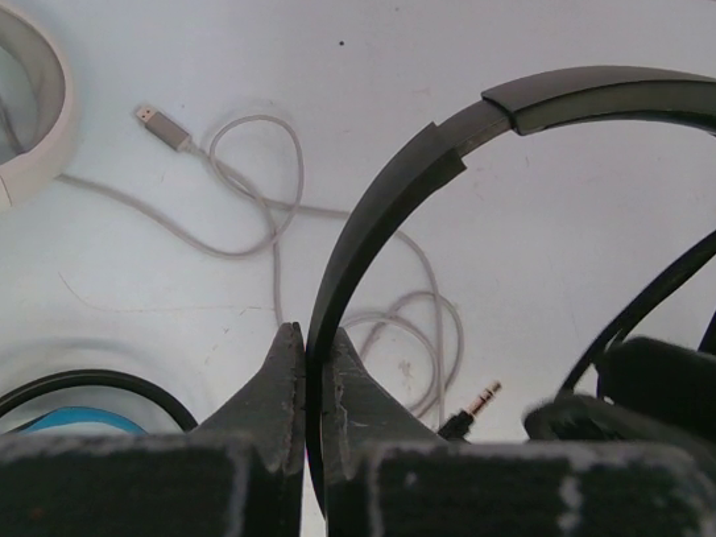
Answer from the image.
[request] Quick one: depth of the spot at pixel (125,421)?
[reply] Roughly 14.0 inches from the viewpoint.
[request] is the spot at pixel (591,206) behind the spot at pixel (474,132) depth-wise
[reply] yep
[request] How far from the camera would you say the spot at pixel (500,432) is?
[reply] About 18.4 inches.
